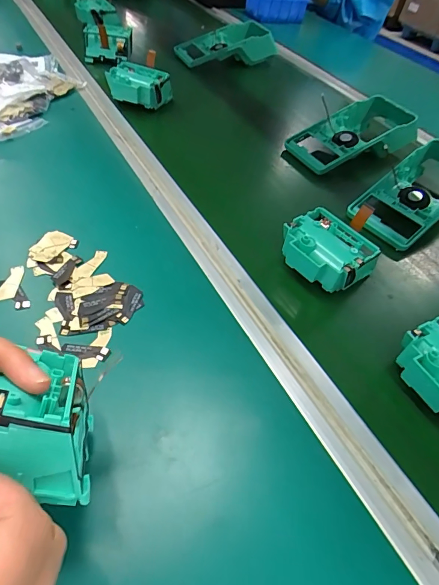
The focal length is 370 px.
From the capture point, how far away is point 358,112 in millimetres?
541

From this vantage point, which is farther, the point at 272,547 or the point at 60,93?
the point at 60,93

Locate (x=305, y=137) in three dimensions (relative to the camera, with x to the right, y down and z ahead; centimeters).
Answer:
(12.1, -21.8, 52.2)

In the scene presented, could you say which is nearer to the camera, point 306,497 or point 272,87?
point 306,497

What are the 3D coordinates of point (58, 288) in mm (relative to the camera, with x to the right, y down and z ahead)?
(-135, -3, 313)

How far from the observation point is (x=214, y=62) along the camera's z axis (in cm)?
70.8

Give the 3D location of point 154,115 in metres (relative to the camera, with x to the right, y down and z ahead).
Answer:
(-0.098, -0.268, 0.564)

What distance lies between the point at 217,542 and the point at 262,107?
0.622m

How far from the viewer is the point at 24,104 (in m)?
0.496

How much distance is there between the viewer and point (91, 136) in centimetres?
48.1

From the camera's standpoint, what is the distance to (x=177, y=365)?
0.282m

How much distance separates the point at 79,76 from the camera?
23.93 inches

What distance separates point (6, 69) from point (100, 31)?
8.50 inches

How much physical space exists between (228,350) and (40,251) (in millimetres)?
192

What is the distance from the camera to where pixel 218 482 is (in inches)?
9.46

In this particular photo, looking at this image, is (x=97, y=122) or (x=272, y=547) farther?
(x=97, y=122)

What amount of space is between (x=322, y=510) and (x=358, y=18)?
121.0 cm

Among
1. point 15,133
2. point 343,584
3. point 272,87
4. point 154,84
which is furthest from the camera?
point 272,87

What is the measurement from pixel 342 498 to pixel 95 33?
2.575 feet

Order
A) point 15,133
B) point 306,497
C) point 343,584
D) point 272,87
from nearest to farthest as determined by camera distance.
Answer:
point 343,584 < point 306,497 < point 15,133 < point 272,87

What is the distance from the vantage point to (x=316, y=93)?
0.688m

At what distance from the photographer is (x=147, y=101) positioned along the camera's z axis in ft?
1.792

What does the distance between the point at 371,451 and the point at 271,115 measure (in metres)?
0.541
